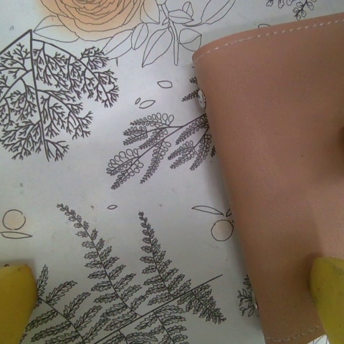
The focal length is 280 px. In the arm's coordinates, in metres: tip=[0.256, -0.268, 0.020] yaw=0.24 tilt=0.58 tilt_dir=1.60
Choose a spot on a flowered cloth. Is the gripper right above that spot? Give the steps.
Flowered cloth: at (77, 180)
Where the gripper would land: (168, 270)
Offset right in the image ≈ -0.031 m
Offset up in the image ≈ 0.031 m
Image right, in the arm's axes = (cos(yaw), sin(yaw)) = (cos(0.24), sin(0.24)) = (0.971, 0.238)
Image up, in the arm's axes = (-sin(yaw), cos(yaw)) = (-0.238, 0.971)
Move = offset right × image right + offset up × image up = -0.031 × (0.971, 0.238) + 0.031 × (-0.238, 0.971) = (-0.037, 0.023) m
Goal = tip + move = (0.256, -0.268) + (-0.037, 0.023) = (0.219, -0.245) m
Length of the move = √((-0.037)² + 0.023²) = 0.044 m
Lined up (within 0.02 m)? 0.044 ≥ 0.02, so no
